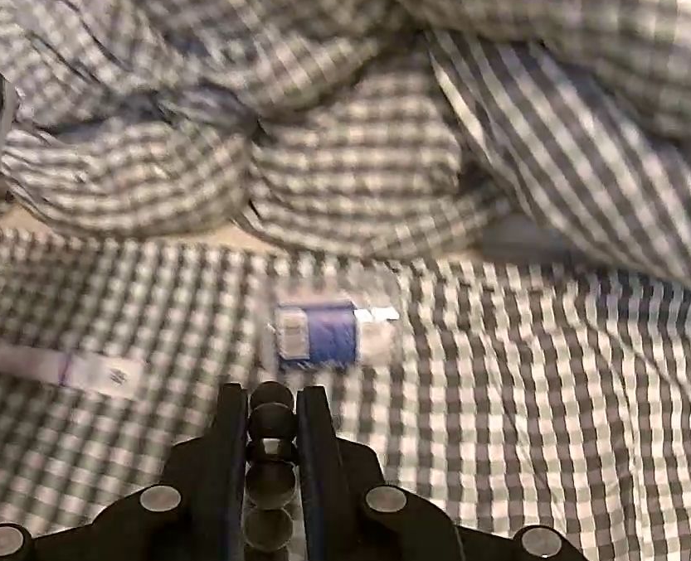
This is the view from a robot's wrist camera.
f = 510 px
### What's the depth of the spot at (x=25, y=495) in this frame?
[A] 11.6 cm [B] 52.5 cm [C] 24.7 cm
[C]

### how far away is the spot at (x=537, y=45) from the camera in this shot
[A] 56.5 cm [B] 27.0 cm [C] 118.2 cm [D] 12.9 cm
[B]

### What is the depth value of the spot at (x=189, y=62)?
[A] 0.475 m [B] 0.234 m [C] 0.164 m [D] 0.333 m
[D]

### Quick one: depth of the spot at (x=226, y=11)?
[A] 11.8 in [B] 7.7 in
[A]

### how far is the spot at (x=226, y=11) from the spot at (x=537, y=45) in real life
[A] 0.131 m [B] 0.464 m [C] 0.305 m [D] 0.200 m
[D]

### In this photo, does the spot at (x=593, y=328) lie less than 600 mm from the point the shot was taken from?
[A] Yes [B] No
[A]

